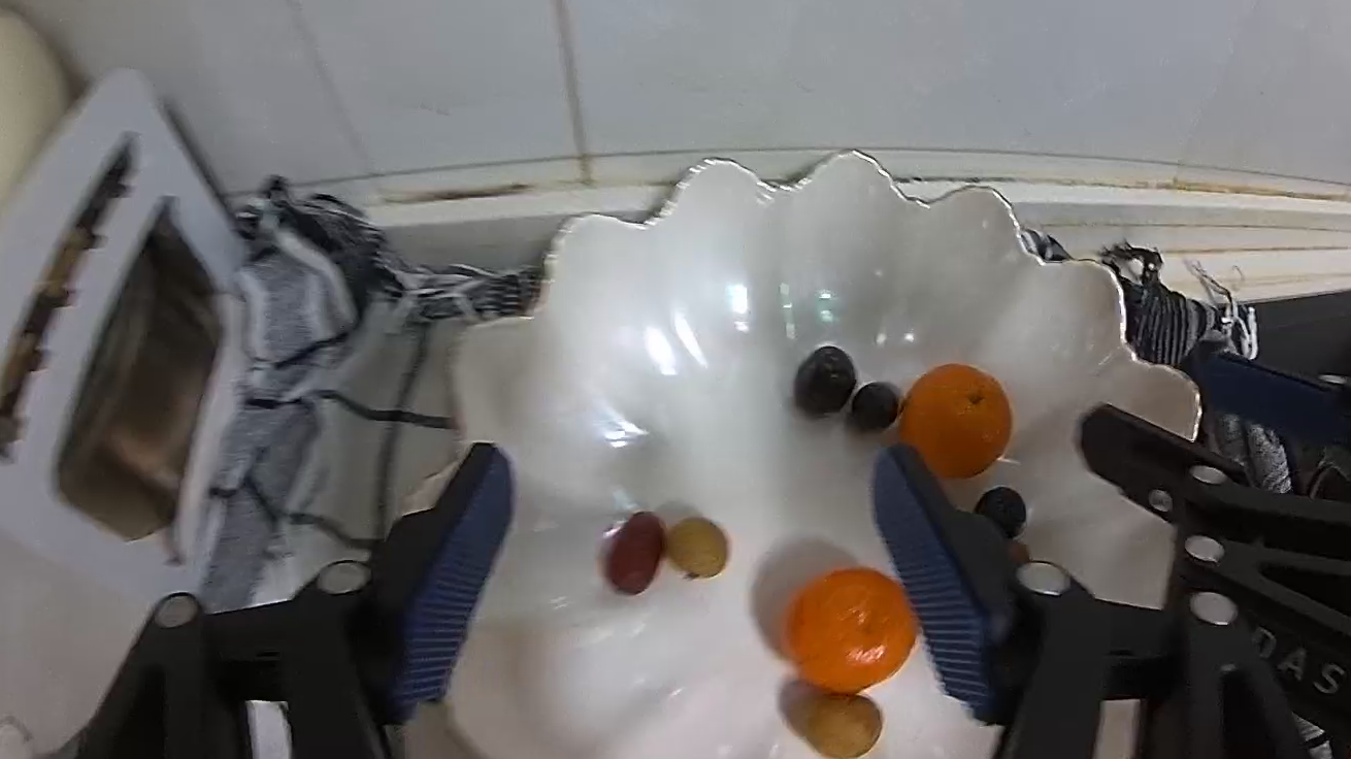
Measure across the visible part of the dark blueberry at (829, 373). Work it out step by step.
Physical size ≈ 2.8 cm
Opposite edges: (806, 412), (842, 352)
Size in the image = √((842 - 806)² + (412 - 352)²) = 70 px
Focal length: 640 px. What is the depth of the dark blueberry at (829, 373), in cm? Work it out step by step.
Depth = focal length × physical size / size in the image = 640 × 2.8 / 70 = 25.6 cm
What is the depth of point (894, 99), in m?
0.262
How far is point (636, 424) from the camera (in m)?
0.244
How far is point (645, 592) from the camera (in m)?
0.213
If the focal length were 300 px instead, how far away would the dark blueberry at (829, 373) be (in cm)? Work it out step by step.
Depth = focal length × physical size / size in the image = 300 × 2.8 / 70 = 12.0 cm
